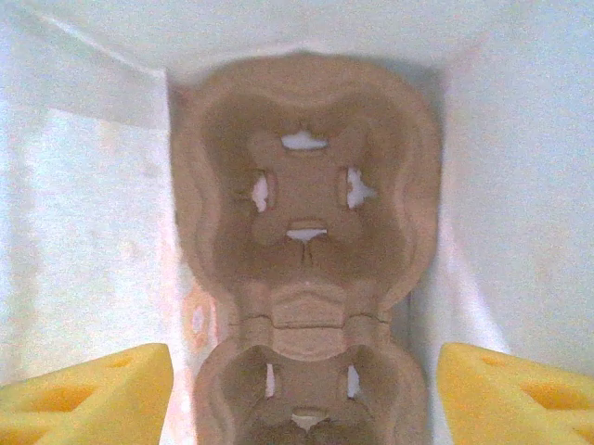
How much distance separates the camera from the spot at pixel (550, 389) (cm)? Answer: approximately 7.0 centimetres
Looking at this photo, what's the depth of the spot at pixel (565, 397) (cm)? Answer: approximately 6.9 centimetres
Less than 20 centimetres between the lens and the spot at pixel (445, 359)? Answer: yep
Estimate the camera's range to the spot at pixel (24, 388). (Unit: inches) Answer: approximately 2.7 inches
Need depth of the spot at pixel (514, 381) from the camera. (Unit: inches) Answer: approximately 2.7 inches
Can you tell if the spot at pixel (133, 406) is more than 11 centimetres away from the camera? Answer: nope
